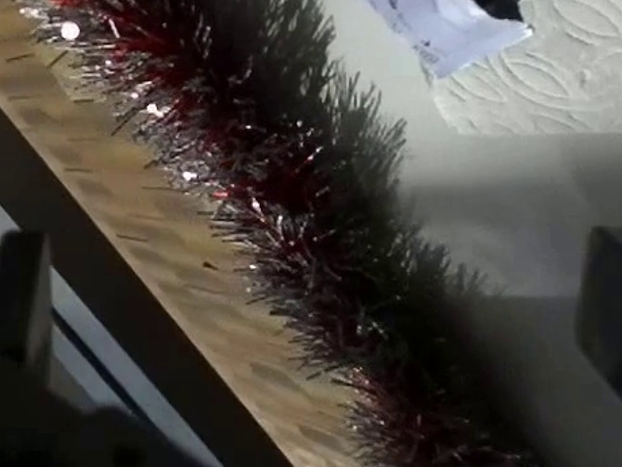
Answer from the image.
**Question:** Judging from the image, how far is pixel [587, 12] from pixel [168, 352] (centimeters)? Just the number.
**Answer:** 43.3

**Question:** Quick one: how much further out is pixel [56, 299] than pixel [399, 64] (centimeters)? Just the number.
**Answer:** 25.6

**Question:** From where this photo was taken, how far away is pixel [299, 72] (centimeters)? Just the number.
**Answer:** 47.6

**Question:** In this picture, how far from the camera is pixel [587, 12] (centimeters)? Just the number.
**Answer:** 37.4

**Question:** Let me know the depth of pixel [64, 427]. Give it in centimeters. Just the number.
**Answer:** 9.6

